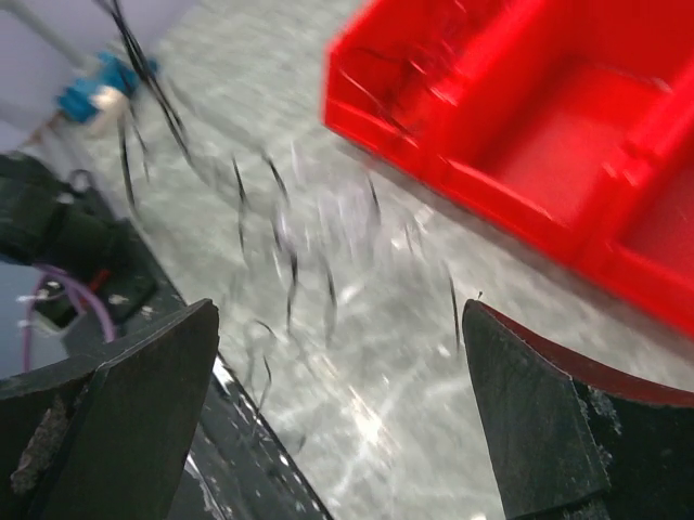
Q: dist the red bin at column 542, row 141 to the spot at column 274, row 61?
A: Approximately 31.8 cm.
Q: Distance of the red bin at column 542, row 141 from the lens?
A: Approximately 33.2 cm.
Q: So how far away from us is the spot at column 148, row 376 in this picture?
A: Approximately 10.0 cm.
